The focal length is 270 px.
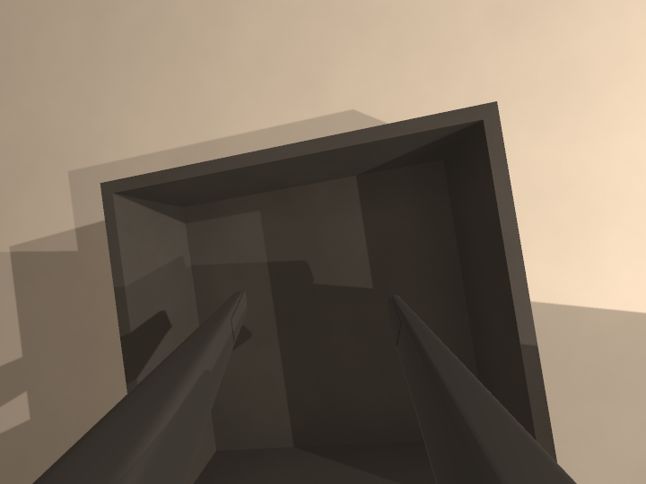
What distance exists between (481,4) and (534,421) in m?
0.26

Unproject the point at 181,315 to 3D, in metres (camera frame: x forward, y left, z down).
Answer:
(0.199, 0.104, 0.054)

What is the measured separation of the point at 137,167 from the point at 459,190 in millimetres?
253

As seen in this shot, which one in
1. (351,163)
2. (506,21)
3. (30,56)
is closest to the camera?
(351,163)

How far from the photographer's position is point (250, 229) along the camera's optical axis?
0.695ft

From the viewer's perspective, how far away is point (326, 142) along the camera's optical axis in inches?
5.51

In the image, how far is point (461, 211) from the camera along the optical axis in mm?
173

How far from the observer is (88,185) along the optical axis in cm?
23.6

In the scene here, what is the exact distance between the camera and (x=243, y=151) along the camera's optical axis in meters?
0.22

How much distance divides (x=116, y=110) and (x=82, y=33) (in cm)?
7.8

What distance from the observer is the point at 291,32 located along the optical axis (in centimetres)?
21.1

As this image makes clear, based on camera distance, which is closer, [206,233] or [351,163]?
[351,163]

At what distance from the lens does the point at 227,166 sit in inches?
5.81

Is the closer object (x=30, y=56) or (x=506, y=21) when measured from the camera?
(x=506, y=21)

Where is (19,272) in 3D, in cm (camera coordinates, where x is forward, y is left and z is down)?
(24.6, 27.6, 2.8)

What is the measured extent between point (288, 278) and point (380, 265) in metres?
0.07

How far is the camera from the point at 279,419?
20.8cm
